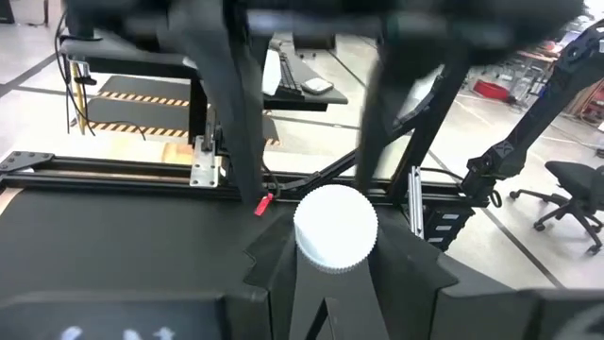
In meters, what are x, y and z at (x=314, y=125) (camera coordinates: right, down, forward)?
(0.097, -0.462, 2.973)

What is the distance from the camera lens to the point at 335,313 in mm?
241

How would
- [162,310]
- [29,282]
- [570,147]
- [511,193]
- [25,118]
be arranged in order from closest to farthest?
1. [162,310]
2. [29,282]
3. [25,118]
4. [511,193]
5. [570,147]

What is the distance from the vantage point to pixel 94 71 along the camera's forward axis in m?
0.712

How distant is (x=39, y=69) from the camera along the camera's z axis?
2.558 metres

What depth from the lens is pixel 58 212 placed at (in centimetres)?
47.0

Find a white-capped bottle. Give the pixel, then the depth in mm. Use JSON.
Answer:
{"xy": [335, 227], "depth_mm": 94}

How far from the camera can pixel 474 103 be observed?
4.867 metres

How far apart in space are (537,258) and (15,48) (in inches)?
181.26

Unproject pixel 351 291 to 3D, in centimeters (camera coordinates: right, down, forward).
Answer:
(7.3, 18.6, 47.8)

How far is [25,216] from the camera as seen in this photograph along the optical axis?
45.1 cm

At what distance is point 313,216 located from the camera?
0.096m

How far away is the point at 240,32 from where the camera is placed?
126 mm

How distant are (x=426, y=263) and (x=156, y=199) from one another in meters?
0.556

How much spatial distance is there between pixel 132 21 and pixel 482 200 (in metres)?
0.840

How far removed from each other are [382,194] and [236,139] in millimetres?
610

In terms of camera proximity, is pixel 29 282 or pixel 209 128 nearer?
pixel 29 282

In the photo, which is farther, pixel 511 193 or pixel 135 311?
pixel 511 193
